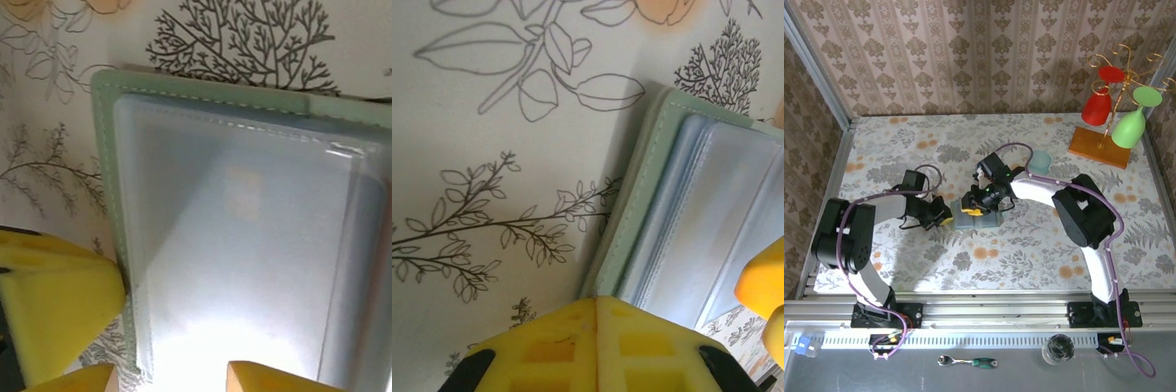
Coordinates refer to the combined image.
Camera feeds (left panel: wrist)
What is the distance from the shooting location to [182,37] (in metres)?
0.10

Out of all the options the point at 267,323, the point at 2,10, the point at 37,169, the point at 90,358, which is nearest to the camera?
the point at 267,323

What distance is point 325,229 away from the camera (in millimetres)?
81

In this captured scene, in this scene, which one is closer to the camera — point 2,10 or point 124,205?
point 124,205

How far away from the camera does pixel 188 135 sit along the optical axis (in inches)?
3.77

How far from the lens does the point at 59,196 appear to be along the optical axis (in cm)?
16.3

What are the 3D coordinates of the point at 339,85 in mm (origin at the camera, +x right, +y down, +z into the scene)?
(25, -19, 81)

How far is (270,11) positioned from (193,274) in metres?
0.06

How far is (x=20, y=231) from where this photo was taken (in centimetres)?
15.0

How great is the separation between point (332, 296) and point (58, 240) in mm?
95

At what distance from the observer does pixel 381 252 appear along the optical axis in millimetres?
77

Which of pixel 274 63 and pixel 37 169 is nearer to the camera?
pixel 274 63

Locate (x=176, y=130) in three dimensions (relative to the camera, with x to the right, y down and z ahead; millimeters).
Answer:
(-4, -14, 98)

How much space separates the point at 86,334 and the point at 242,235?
0.06 meters

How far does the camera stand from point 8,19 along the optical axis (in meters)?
0.14

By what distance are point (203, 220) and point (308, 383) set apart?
0.04m

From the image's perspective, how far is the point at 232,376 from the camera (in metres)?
0.08
